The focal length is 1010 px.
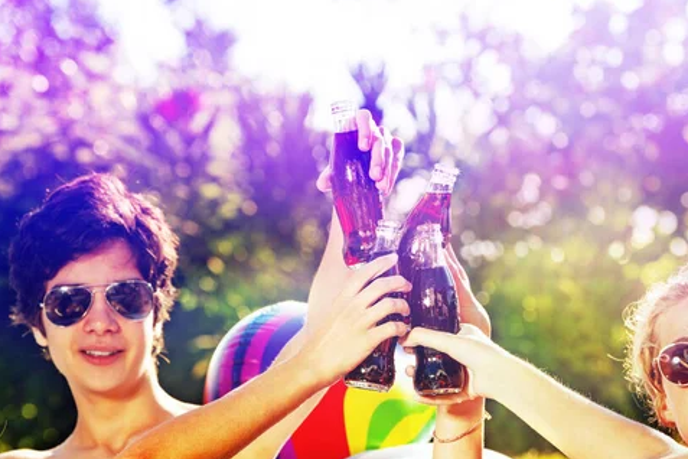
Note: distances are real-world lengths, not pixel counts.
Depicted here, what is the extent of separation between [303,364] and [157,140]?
397cm

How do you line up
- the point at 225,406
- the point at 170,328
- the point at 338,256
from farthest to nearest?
the point at 170,328
the point at 338,256
the point at 225,406

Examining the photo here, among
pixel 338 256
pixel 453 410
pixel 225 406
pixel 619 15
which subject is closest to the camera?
pixel 225 406

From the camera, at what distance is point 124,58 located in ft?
17.7

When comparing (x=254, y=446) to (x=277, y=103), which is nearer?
(x=254, y=446)

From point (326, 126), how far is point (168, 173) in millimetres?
901

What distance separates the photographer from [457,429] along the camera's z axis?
198cm

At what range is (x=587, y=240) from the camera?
5.77 metres

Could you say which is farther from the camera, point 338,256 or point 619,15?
point 619,15

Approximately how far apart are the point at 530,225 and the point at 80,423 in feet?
11.4

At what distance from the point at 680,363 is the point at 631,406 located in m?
3.36

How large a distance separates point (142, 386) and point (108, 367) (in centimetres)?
15

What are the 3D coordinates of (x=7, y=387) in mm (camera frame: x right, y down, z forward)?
(-1624, 764, 4928)

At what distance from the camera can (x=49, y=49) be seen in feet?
17.4

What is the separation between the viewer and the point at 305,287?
17.8ft

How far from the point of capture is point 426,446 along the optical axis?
9.89 ft

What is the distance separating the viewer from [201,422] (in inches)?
63.2

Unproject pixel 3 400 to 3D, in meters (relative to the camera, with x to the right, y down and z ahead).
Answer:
(-1.64, 0.83, 4.92)

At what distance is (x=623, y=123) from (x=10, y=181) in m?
3.43

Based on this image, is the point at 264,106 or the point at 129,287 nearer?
the point at 129,287

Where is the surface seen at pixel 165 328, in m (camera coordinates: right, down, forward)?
(-0.87, 0.48, 4.95)

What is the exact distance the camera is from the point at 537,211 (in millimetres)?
5926

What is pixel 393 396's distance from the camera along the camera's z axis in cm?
299
